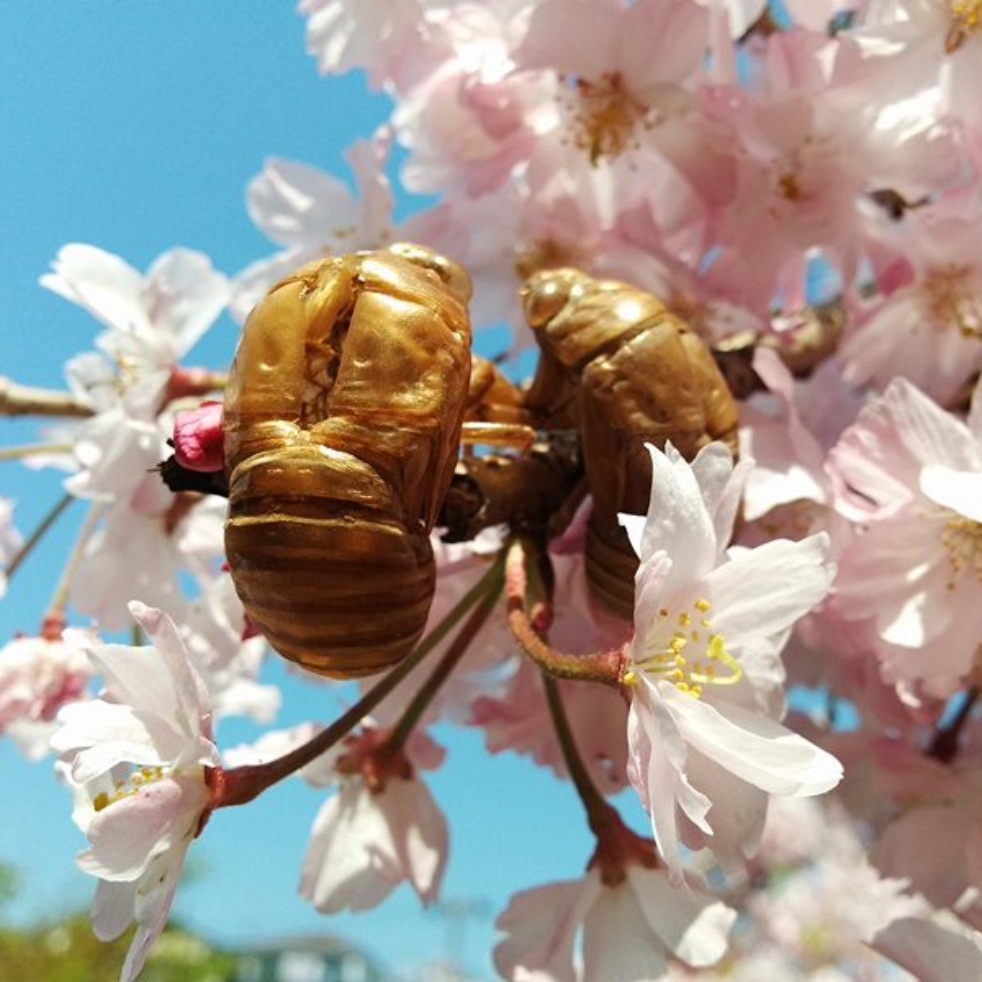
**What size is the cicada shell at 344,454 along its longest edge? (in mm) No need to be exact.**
Looks like 27 mm.

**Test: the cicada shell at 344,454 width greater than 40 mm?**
No.

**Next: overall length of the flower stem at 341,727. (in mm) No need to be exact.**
Roughly 27 mm at its longest.

